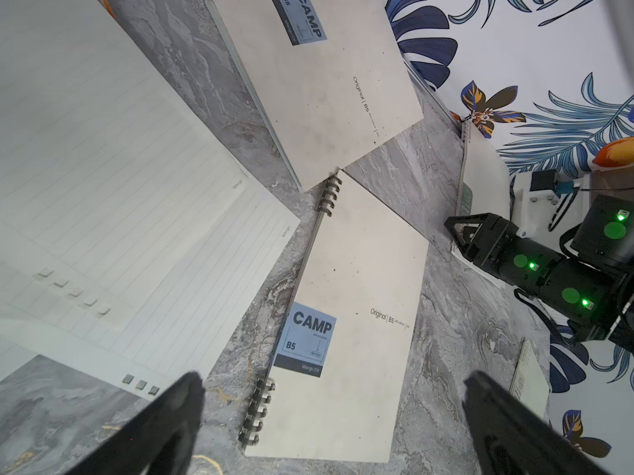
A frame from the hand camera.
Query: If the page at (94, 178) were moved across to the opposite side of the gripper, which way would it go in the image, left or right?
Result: Right
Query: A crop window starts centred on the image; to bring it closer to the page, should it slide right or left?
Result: Left
